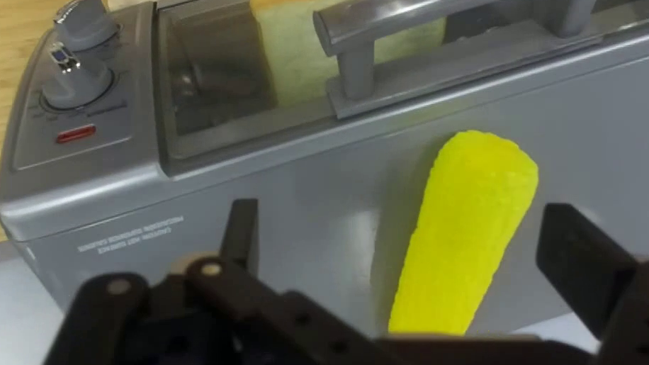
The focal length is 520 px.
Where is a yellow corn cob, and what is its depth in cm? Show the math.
Position in the image: (481, 183)
Edges: (416, 225), (503, 252)
Apparent span = sqrt((503 - 416)**2 + (252 - 225)**2) = 91 px
True span ~ 4.1 cm
Depth = focal length * true span / apparent span = 520 * 4.1 / 91 = 23.4 cm
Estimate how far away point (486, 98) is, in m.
0.241
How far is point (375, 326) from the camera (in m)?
0.319
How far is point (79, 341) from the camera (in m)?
0.091
